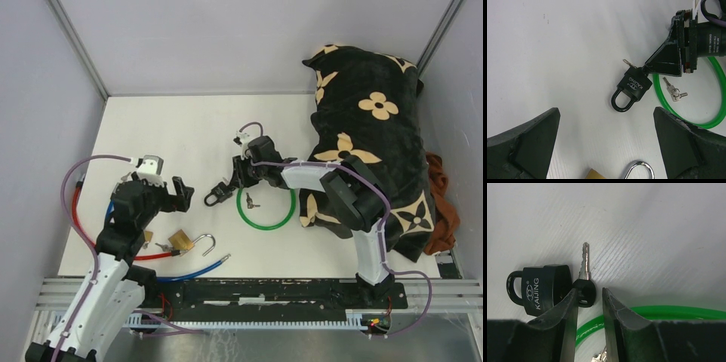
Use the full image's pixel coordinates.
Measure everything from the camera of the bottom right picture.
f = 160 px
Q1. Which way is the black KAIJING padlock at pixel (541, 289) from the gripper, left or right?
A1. left

